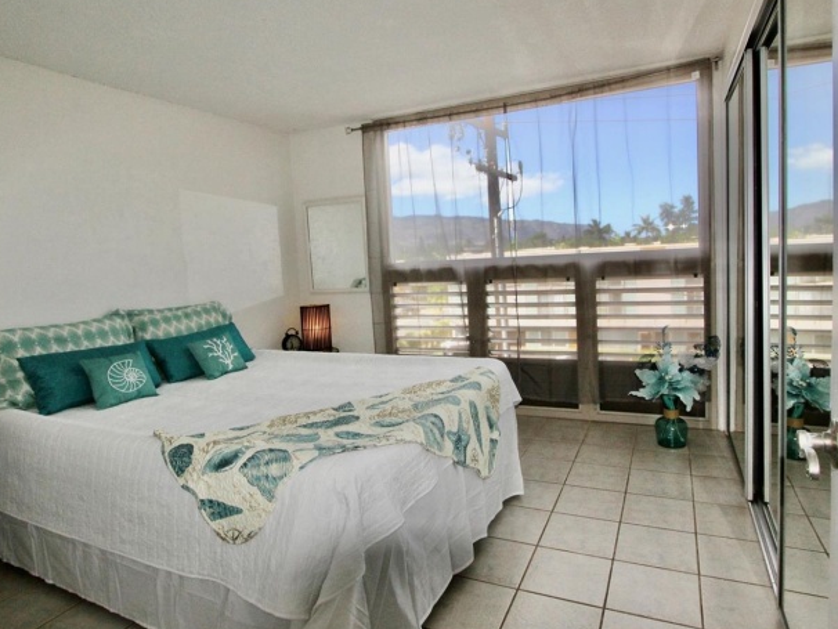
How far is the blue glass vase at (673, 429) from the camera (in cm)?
330.1
